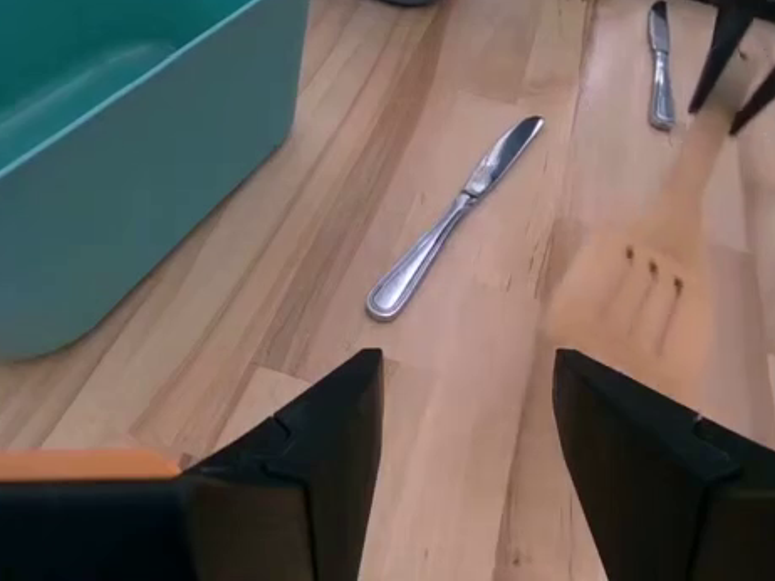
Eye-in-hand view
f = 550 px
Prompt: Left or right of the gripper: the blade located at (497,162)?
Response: Right.

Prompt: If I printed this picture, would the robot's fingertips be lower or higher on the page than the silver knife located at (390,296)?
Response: Lower.

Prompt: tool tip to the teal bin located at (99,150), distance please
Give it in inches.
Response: Approximately 6.8 inches.

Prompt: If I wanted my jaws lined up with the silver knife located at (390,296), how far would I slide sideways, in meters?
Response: Left 0.028 meters.

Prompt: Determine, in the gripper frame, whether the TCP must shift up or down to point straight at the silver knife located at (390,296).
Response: Down.

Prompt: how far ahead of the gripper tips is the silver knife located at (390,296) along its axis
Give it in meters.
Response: Approximately 0.179 meters.

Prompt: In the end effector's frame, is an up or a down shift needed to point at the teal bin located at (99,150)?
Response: Up.

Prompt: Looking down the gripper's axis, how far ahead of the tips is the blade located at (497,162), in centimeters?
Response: Approximately 28.2 centimeters.

